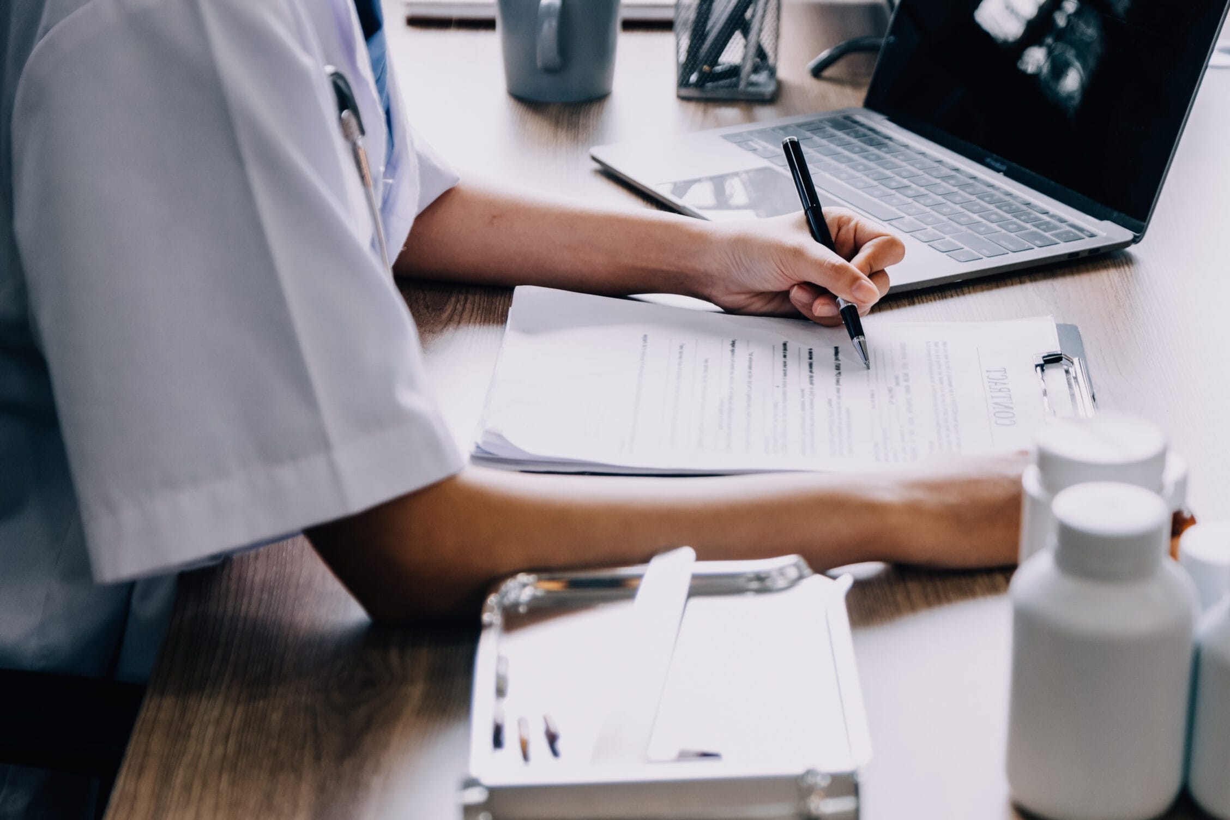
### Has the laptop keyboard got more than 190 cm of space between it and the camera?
no

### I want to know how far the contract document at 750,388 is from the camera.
approx. 95.1 cm

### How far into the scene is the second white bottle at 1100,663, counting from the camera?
approx. 66.1 cm

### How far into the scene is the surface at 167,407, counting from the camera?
approx. 75.2 cm

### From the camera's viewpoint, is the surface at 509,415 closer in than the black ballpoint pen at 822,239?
yes

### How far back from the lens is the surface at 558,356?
approx. 97.6 cm

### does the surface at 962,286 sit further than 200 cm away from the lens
no

